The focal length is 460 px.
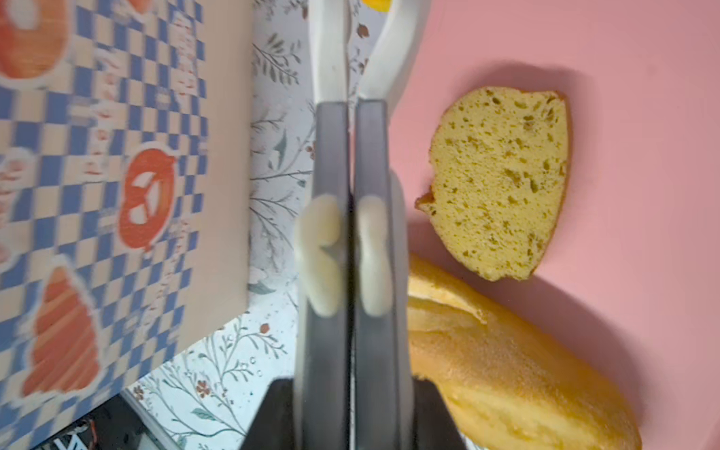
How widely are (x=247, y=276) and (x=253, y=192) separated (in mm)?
68

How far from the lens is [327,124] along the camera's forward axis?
0.088m

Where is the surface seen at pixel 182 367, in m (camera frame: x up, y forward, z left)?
(-0.124, 0.464, 0.171)

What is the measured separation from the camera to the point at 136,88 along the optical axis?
23.0 cm

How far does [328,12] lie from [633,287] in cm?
25.5

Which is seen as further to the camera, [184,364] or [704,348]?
[184,364]

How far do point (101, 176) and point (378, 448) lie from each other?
199mm

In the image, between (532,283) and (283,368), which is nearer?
(532,283)

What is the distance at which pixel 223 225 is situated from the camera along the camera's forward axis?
13.98 inches

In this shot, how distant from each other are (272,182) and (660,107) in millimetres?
282

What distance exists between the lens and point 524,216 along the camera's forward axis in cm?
27.3

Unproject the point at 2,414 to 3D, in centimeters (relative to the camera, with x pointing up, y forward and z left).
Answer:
(-7.0, 19.8, 14.6)

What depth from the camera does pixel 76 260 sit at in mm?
213

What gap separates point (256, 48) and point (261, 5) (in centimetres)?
3.6

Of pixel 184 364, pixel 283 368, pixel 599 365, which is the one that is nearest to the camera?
pixel 599 365

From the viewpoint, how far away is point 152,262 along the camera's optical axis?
0.269 m

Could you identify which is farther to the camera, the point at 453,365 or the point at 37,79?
the point at 453,365

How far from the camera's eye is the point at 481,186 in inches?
11.18

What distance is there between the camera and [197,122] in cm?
29.6

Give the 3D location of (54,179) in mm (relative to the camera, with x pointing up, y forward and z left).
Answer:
(19, 190, 129)

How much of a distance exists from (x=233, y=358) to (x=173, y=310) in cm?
14.0

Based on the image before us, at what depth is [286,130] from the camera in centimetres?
37.8

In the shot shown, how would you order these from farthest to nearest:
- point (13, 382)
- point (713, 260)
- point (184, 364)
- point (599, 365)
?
point (184, 364), point (599, 365), point (713, 260), point (13, 382)
